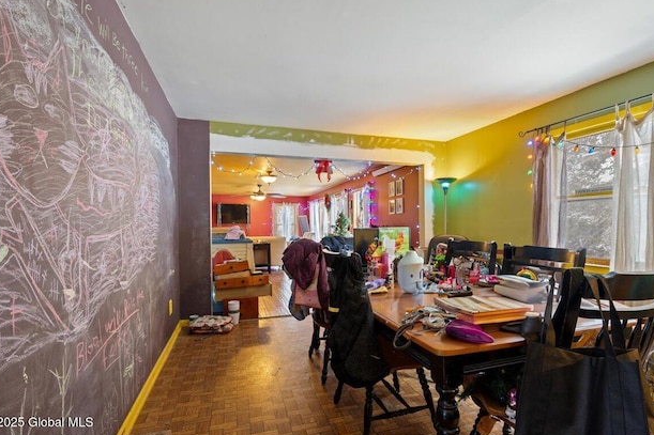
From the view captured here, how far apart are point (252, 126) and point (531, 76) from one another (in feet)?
9.93

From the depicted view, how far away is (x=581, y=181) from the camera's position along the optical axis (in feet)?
9.62

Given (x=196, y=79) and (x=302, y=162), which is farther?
(x=302, y=162)

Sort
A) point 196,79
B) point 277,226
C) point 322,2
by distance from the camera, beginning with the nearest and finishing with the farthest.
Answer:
point 322,2 → point 196,79 → point 277,226

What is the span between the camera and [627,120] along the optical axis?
2429 mm

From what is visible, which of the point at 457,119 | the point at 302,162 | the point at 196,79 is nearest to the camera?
the point at 196,79

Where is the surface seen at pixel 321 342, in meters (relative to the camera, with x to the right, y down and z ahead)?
(-0.06, 1.29, 3.12)

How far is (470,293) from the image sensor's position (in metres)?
1.70

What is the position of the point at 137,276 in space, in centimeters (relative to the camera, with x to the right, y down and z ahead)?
(-125, 39, 198)

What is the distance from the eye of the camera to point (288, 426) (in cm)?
177

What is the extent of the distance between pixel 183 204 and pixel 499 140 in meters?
3.96

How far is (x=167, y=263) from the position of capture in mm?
2931

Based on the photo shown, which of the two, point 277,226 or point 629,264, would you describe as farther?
point 277,226

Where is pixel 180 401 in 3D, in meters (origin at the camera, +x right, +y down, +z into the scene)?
(-1.00, 1.25, 2.06)

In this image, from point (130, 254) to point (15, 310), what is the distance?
994 mm

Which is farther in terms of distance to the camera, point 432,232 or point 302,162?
point 302,162

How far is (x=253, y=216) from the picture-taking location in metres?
11.0

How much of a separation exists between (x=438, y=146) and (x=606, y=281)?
419 centimetres

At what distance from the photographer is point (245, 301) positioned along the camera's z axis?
12.5 ft

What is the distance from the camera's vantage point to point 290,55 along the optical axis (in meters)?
2.24

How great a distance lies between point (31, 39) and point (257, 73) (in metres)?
1.73

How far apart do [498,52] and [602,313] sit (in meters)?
2.15

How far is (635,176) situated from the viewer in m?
2.38
